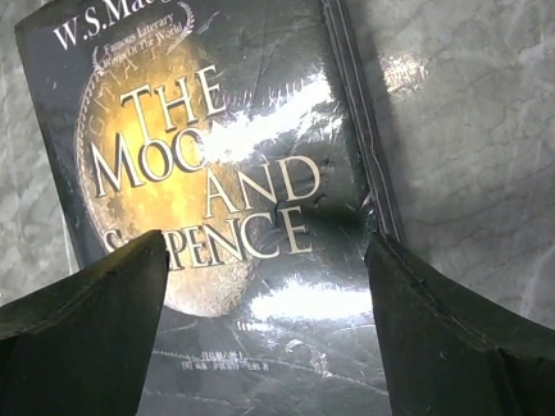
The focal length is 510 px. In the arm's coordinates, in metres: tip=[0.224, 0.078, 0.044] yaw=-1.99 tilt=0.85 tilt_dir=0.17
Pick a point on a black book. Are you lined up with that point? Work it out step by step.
Black book: at (192, 73)
Where the gripper would land if lowered vertically: (299, 229)
Offset right in the picture ≈ -0.042 m
Offset up in the picture ≈ 0.050 m
Picture right, in the arm's axes = (cos(yaw), sin(yaw)) = (cos(-1.99), sin(-1.99)) = (-0.407, -0.913)
Picture up, in the arm's axes = (-sin(yaw), cos(yaw)) = (0.913, -0.407)
Move = offset right × picture right + offset up × picture up = -0.042 × (-0.407, -0.913) + 0.050 × (0.913, -0.407) = (0.063, 0.018) m
Goal = tip + move = (0.224, 0.078) + (0.063, 0.018) = (0.287, 0.096) m
Distance to move = √(0.063² + 0.018²) = 0.066 m
Lined up (within 0.02 m)? 0.066 ≥ 0.02, so no
